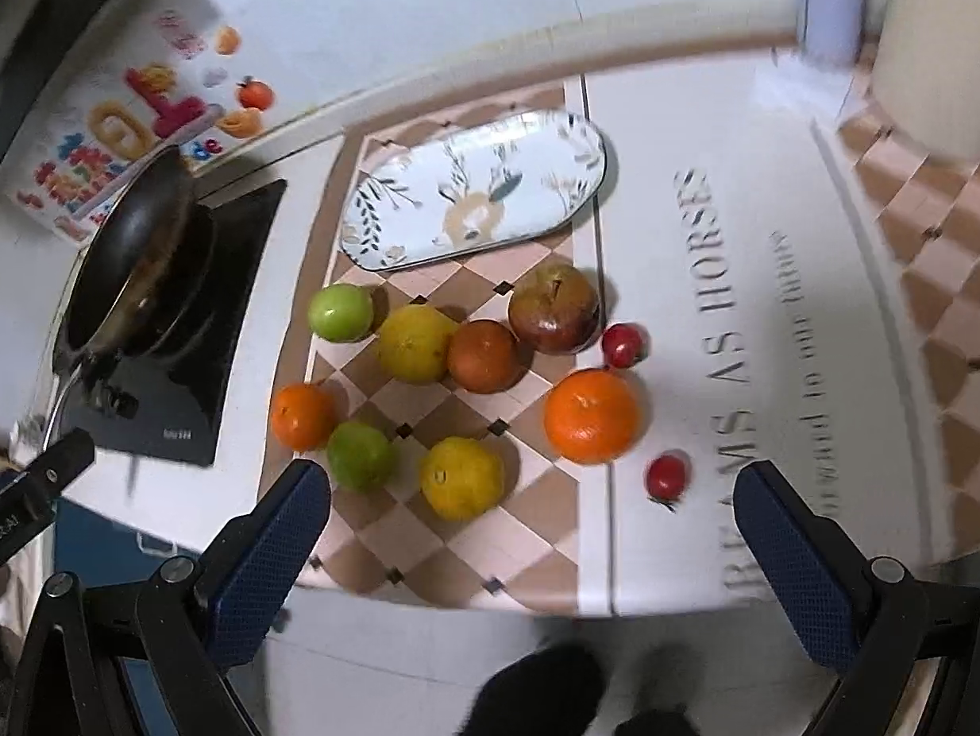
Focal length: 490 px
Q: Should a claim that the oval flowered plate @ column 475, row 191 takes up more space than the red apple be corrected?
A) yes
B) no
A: B)
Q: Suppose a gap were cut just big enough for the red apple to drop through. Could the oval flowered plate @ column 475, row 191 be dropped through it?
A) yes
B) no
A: B)
